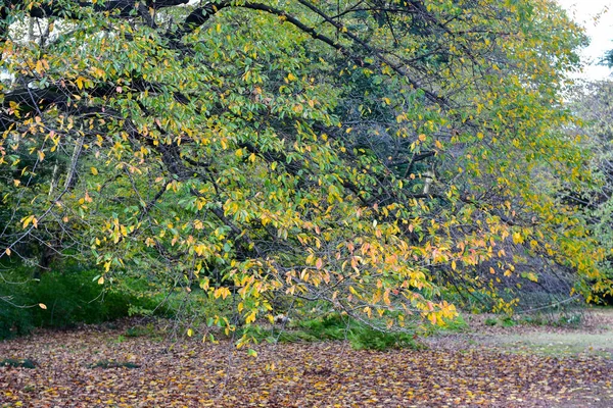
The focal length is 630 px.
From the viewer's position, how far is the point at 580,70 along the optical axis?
997cm

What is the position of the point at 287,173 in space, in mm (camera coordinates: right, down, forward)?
(-184, -293, 6176)

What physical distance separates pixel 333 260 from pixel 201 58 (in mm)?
2670

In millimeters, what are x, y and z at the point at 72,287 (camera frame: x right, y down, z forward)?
(-6314, 2242, 17078)

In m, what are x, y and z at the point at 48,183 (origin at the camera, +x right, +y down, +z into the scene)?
(-5.82, -0.47, 14.31)

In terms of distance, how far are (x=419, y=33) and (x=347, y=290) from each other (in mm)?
4807

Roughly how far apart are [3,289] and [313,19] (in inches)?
362

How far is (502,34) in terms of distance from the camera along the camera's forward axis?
744 cm

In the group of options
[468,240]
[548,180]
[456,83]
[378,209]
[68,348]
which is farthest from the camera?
[548,180]

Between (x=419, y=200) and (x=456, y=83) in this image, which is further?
(x=456, y=83)

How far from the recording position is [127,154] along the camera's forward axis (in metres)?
5.39

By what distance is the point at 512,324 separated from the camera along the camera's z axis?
20.2 m

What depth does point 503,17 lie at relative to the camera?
8.38 meters

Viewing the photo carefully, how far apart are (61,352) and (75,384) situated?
4.49 meters

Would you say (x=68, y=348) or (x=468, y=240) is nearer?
(x=468, y=240)

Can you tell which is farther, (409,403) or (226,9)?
(409,403)

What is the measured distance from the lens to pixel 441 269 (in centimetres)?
743

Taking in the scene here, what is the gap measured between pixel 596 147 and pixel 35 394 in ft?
66.6

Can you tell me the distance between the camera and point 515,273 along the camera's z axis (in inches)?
540

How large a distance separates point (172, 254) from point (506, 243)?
534cm

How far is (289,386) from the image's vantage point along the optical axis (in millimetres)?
9422

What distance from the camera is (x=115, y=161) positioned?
211 inches

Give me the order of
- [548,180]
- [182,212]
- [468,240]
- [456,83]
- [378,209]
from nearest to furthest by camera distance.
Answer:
1. [468,240]
2. [378,209]
3. [456,83]
4. [182,212]
5. [548,180]
